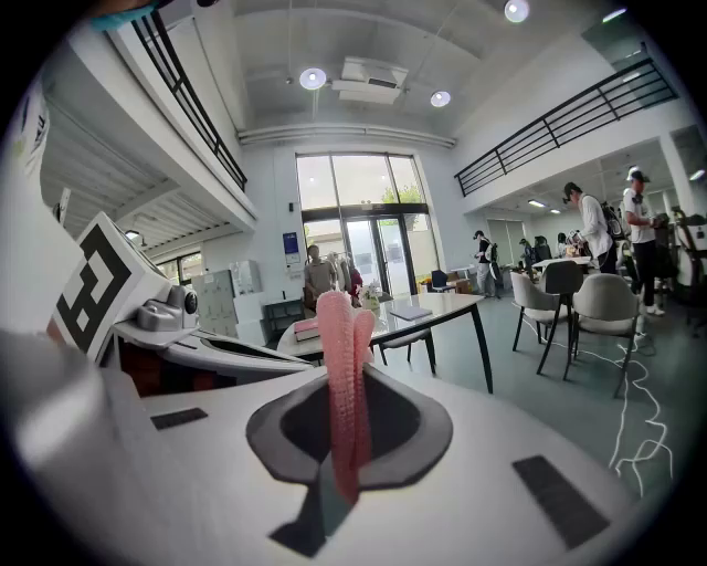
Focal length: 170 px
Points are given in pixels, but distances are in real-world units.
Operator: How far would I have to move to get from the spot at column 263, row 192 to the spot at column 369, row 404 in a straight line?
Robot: Roughly 4.44 m in a straight line.
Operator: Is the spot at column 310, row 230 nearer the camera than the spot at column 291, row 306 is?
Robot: No.
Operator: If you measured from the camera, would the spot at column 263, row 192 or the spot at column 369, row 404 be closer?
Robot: the spot at column 369, row 404
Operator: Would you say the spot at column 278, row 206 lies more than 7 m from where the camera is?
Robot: No.
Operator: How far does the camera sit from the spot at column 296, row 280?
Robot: About 3.48 m.
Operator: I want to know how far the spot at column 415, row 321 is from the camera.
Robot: The camera is 0.74 m from the spot at column 415, row 321.
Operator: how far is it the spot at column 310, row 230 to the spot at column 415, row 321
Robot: Roughly 3.70 m in a straight line.
